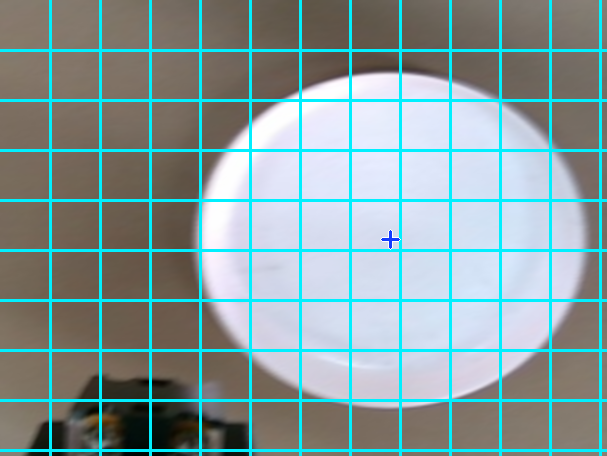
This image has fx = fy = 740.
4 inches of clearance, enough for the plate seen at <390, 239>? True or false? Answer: false
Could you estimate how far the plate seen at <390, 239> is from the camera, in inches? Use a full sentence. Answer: The distance from the camera to the plate seen at <390, 239> is 15.0 inches.
